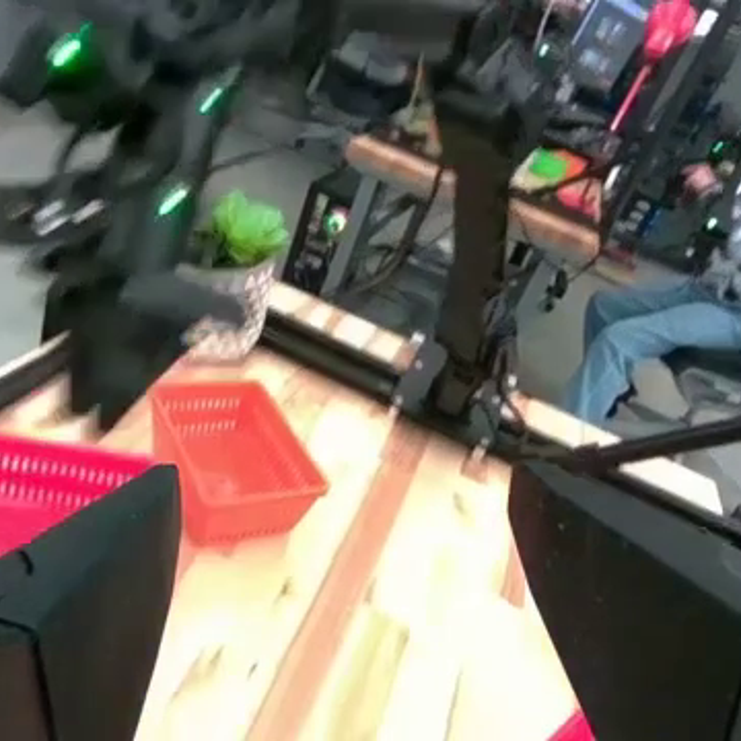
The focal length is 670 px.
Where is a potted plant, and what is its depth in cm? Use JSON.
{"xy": [243, 235], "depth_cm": 72.2}
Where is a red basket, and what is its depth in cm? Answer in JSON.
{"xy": [210, 433], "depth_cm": 66.1}
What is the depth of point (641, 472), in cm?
86.2
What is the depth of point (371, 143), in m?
2.33
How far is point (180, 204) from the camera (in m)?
0.31
